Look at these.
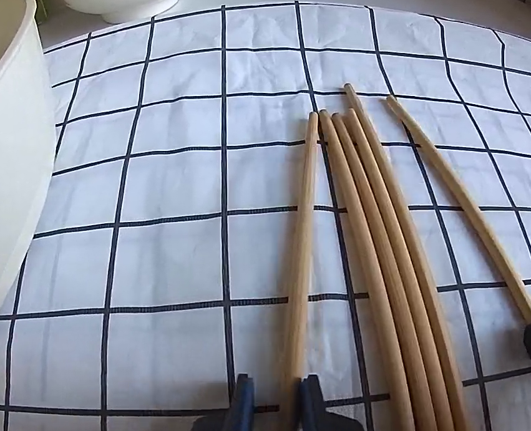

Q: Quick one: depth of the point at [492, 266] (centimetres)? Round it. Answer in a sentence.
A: The depth is 15 centimetres.
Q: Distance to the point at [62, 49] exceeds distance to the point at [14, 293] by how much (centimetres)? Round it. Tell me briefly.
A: 9 centimetres.
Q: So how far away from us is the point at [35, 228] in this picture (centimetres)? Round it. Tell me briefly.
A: Close to 16 centimetres.
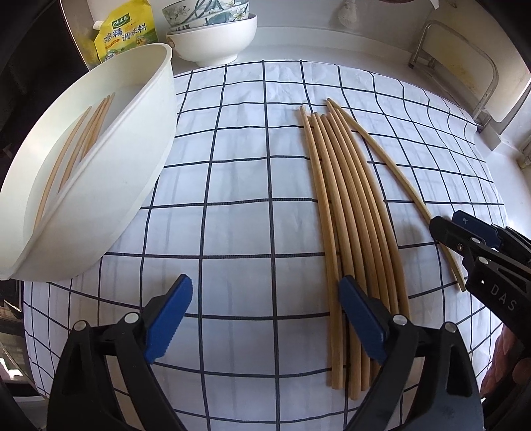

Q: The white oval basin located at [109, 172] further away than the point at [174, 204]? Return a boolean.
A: false
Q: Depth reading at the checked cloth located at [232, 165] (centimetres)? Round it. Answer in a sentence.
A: The depth is 16 centimetres.
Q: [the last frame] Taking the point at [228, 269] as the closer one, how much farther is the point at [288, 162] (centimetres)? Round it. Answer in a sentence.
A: The point at [288, 162] is farther by 3 centimetres.
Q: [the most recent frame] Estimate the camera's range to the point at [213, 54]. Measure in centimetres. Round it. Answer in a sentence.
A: The point at [213, 54] sits about 20 centimetres away.
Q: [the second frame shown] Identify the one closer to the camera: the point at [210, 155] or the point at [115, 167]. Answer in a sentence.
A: The point at [115, 167] is in front.
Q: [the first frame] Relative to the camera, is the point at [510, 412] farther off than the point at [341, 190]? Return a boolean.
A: false
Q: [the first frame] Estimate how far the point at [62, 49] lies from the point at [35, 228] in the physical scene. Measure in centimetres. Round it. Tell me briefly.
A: About 15 centimetres.
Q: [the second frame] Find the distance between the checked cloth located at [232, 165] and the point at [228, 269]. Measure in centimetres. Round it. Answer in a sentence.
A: That's roughly 8 centimetres.
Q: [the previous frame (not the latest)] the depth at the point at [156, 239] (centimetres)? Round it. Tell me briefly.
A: 15 centimetres.
